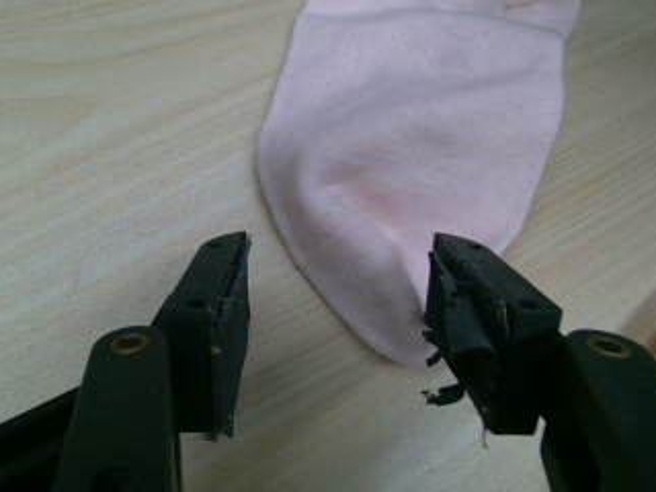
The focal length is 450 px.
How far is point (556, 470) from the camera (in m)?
0.067
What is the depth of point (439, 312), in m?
0.089
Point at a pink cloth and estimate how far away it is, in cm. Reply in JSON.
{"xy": [415, 119], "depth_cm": 12.0}
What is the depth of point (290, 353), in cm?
11.3
